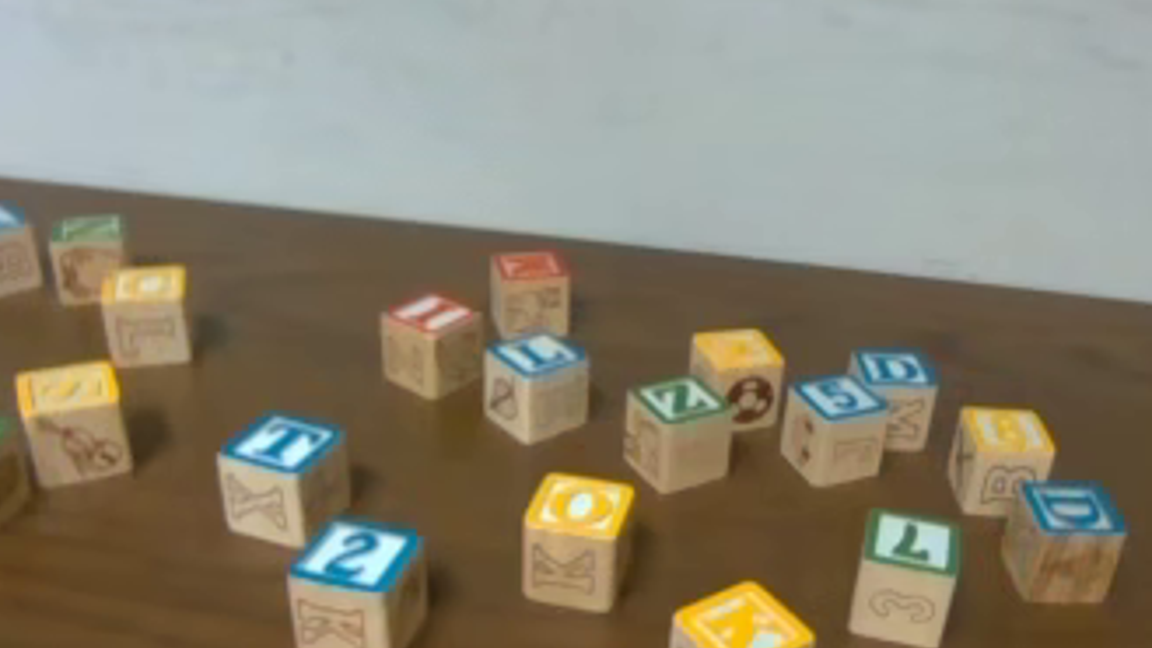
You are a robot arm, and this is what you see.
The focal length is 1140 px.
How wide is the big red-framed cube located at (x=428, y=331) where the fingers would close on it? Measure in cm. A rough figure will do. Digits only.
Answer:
4
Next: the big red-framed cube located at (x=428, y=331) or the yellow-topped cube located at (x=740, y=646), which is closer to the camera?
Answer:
yellow-topped cube
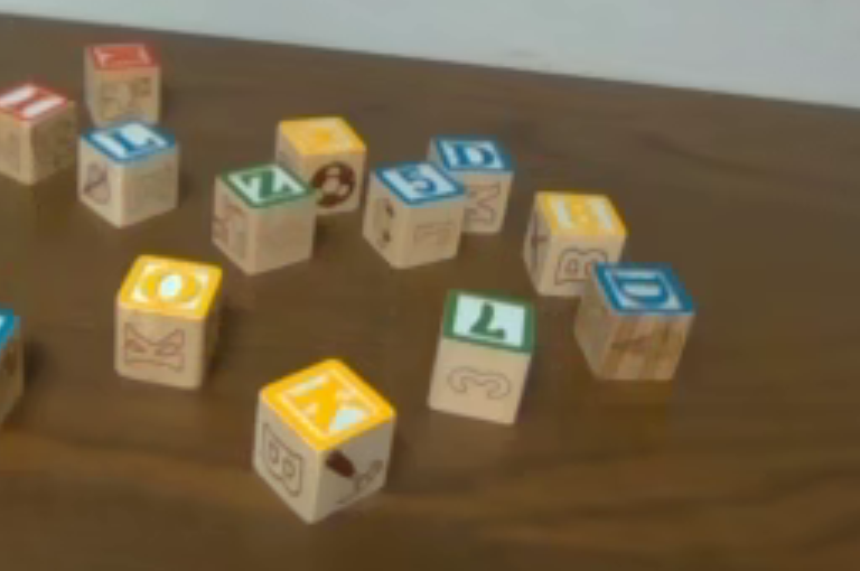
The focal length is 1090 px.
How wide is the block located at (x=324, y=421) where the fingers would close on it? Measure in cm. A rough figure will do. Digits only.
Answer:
4
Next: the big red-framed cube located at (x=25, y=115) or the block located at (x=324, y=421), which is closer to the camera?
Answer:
block
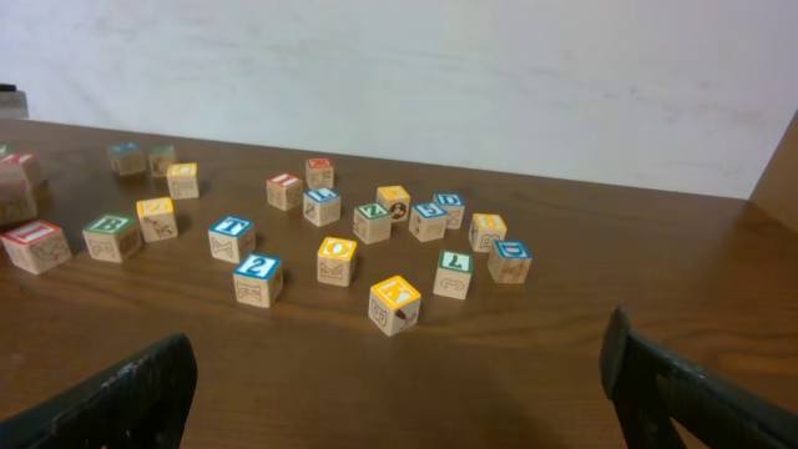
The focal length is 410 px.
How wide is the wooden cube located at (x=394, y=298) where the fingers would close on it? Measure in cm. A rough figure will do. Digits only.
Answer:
5
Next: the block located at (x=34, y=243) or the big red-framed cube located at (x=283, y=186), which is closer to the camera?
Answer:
block
